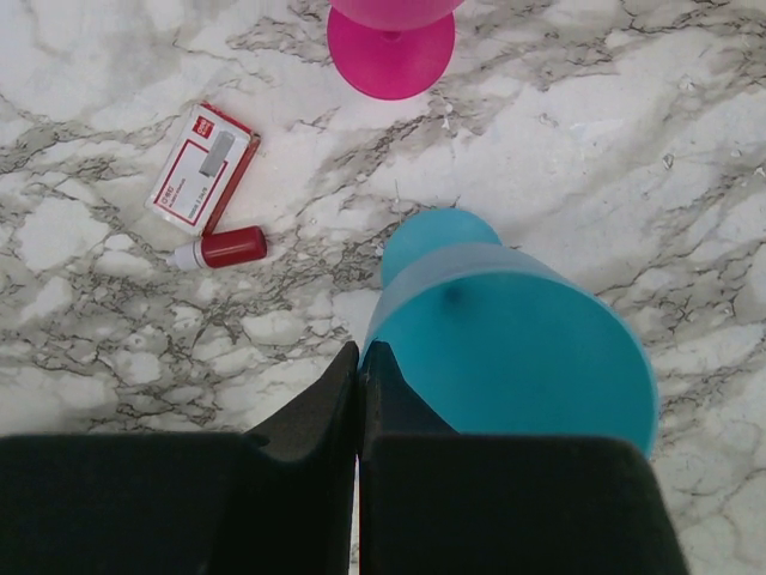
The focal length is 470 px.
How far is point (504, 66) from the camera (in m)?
0.276
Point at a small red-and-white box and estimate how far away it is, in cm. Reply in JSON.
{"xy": [205, 168], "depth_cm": 26.9}
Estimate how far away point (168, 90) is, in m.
0.277
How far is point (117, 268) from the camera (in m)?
0.293
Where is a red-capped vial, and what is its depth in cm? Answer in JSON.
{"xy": [222, 248], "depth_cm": 27.4}
